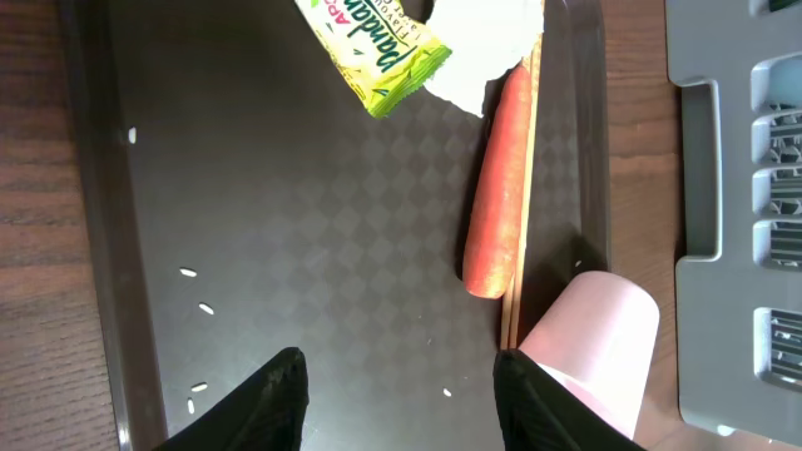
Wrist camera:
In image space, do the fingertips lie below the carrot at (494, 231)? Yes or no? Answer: Yes.
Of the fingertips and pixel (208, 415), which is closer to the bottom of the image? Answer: Pixel (208, 415) is closer to the bottom edge than the fingertips.
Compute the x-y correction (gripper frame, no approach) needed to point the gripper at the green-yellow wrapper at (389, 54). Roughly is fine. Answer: The in-plane displacement from the gripper axis to the green-yellow wrapper at (389, 54) amounts to 1 centimeter to the left and 6 centimeters up.
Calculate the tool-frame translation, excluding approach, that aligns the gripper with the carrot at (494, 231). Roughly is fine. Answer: To center the carrot at (494, 231) on the tool axis, the gripper moves 5 centimeters to the right and 3 centimeters down.
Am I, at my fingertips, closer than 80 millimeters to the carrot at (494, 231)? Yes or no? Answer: No.
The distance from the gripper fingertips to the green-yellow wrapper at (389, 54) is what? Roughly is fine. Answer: The green-yellow wrapper at (389, 54) is located 17 centimeters from the end effector's fingertips.
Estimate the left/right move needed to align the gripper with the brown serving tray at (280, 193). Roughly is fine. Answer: For the fingers to line up with the brown serving tray at (280, 193), the hand should shift 6 centimeters to the left.
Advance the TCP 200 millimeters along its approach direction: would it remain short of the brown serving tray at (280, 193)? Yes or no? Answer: No.
